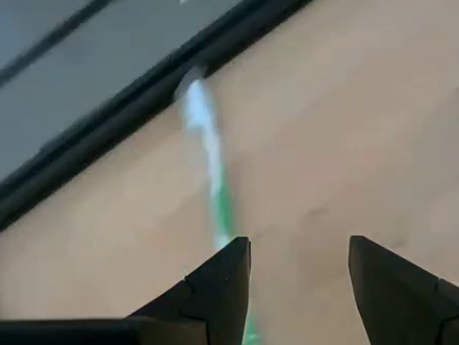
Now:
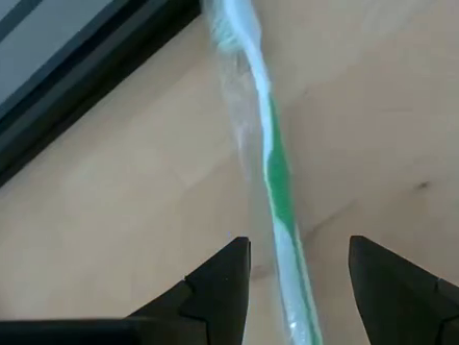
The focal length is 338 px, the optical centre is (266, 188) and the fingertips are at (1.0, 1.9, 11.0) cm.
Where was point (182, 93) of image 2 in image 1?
[159, 154]
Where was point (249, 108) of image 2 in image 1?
[204, 165]
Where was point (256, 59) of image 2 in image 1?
[210, 133]
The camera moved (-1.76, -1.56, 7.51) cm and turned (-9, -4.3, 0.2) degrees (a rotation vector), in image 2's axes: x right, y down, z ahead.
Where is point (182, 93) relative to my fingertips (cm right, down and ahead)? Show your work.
Match in image 1: (159, 154)
Lens distortion: small
Corrected for the turn = (159, 154) rotated by (9, 4.3, -0.2) degrees = (184, 101)
Disparity in y = 101 − 93 = 8 px, too small to triangulate
Depth ≈ 16.0 cm
Right of the camera = (x − centre x) × depth / focal length = (182 − 266) × 16.0 / 338 = -4.0 cm
Down from the camera = (y − centre y) × depth / focal length = (93 − 188) × 16.0 / 338 = -4.5 cm
Offset = (right, down, depth) − fingertips = (-4.0, -4.5, 16.0) − (1.0, 1.9, 11.0) = (-5.0, -6.4, 5.0) cm
Between the fingers? no
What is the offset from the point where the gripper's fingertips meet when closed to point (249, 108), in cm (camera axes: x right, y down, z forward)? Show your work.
Match in image 1: (204, 165)
Lens distortion: small
Corrected for the turn = (204, 165) rotated by (9, 4.3, -0.2) degrees = (229, 111)
Disparity in x = 229 − 249 = -20 px
Pixels from centre = 229 − 266 = -37 px
Depth = (focal length × move right − pixels from centre × move ahead) / disparity = (338 × (-1.76) − (-37) × 7.51) / (-20) = (-594.88 − (-277.87)) / (-20) = -317.01 / (-20) = 15.9 cm
Right of the camera = (x − centre x) × depth / focal length = (249 − 266) × 15.9 / 338 = -0.8 cm
Down from the camera = (y − centre y) × depth / focal length = (108 − 188) × 15.9 / 338 = -3.8 cm
Offset = (right, down, depth) − fingertips = (-0.8, -3.8, 15.9) − (1.0, 1.9, 11.0) = (-1.8, -5.7, 4.9) cm
Between the fingers? no
